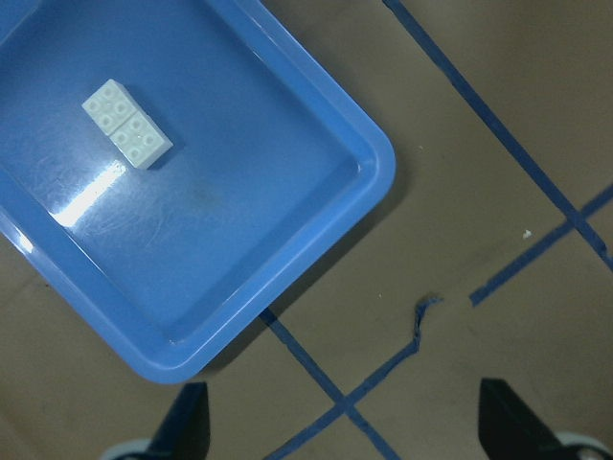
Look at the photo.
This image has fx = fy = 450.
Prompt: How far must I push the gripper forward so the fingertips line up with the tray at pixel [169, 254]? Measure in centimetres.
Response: Estimated 21.3cm.

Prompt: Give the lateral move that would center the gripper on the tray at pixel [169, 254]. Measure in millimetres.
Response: 129mm to the left to line up with the tray at pixel [169, 254].

